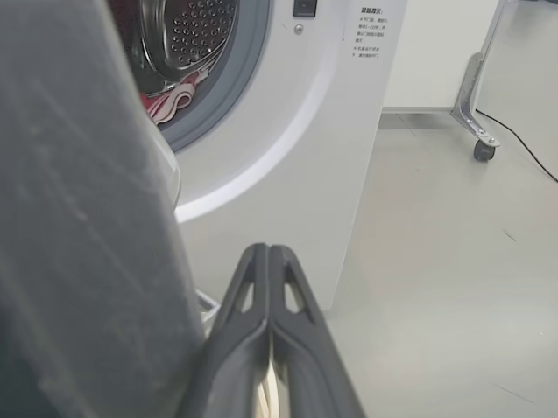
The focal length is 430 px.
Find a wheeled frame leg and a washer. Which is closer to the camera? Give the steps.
Wheeled frame leg: at (487, 144), depth ≈ 108.5 cm
Washer: at (269, 135), depth ≈ 46.1 cm
Depths: 46.1 < 108.5
Closer to the camera: washer
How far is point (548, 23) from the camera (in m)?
2.35
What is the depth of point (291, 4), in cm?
38.6
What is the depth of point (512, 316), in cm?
71.5
